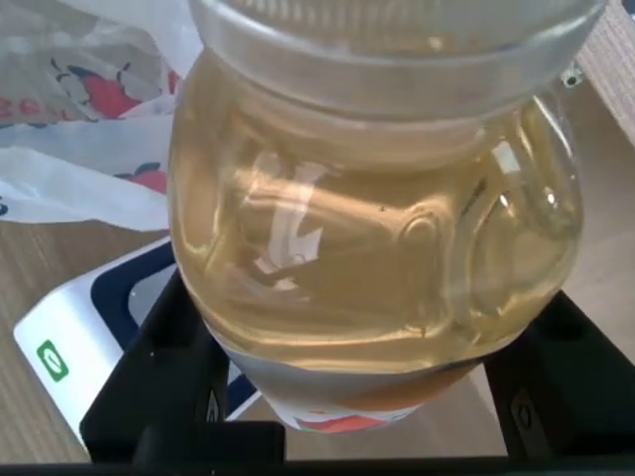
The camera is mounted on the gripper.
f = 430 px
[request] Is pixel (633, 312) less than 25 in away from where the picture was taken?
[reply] yes
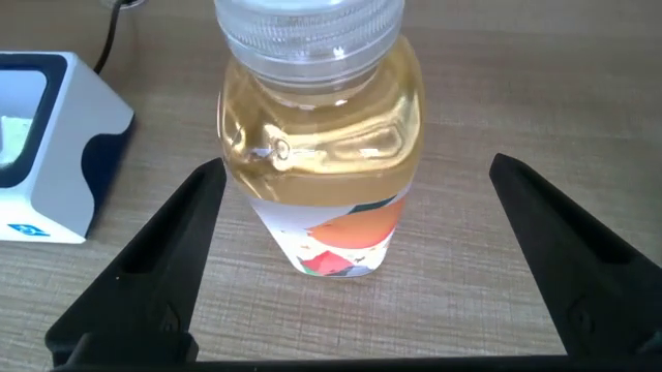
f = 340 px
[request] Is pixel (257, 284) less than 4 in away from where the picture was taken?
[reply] no
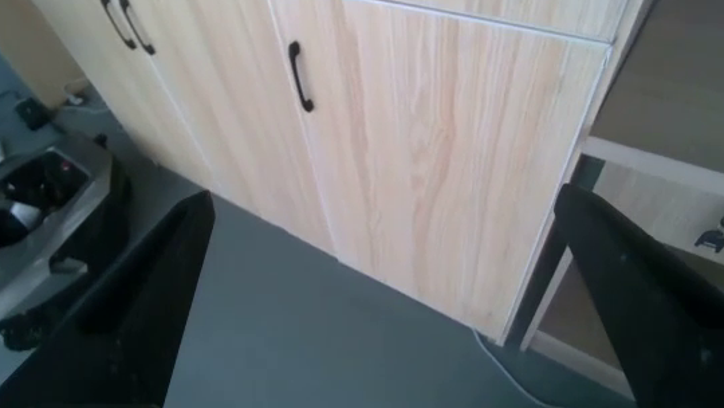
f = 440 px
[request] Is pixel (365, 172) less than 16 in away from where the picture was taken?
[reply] no
